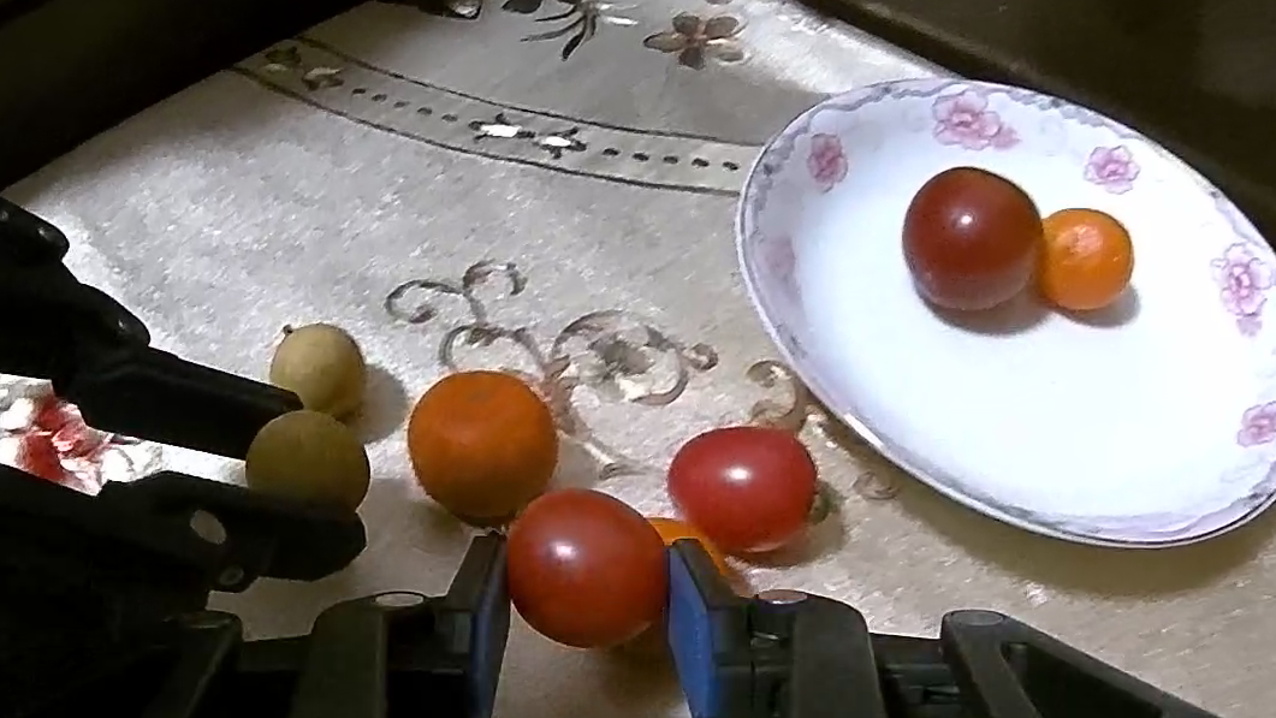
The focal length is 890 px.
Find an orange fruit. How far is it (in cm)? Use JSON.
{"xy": [481, 439], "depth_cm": 19.4}
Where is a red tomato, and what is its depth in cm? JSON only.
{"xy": [582, 558], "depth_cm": 12.8}
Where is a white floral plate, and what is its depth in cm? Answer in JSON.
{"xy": [1143, 422], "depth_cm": 21.5}
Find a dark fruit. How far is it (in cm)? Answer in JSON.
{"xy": [969, 238], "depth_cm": 22.3}
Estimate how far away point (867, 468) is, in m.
0.218
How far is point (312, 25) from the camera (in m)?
0.363
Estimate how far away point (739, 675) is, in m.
0.094
